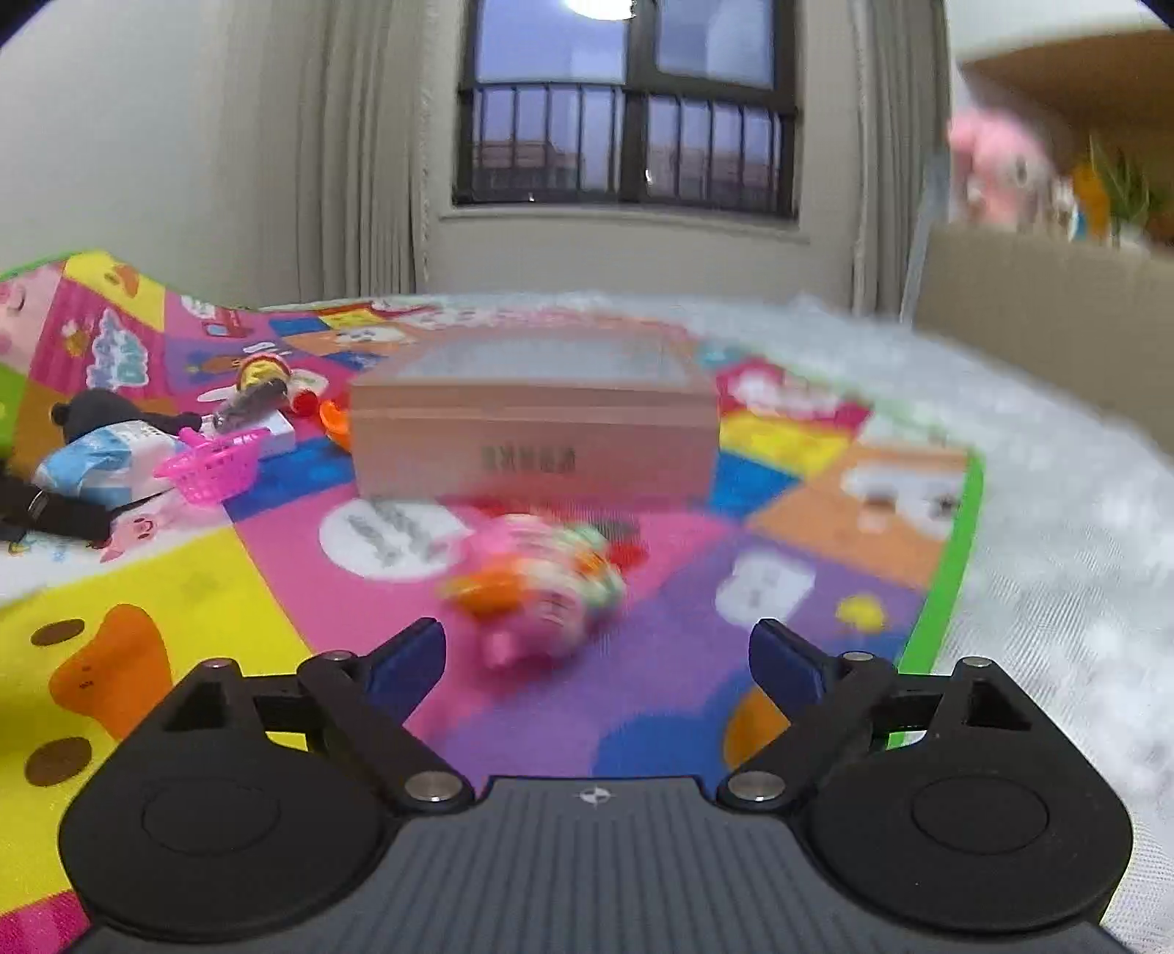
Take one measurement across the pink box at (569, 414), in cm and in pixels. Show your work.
Actual span ~ 18.5 cm
Opposite edges: (350, 410), (719, 417)
Apparent span = sqrt((719 - 350)**2 + (417 - 410)**2) = 369 px
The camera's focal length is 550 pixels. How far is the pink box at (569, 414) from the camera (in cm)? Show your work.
Depth = focal length * actual span / apparent span = 550 * 18.5 / 369 = 27.6 cm
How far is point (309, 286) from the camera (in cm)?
177.4
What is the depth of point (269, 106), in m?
1.172
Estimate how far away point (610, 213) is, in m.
1.968
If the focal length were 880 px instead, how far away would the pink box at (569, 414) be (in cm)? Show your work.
Depth = focal length * actual span / apparent span = 880 * 18.5 / 369 = 44.1 cm
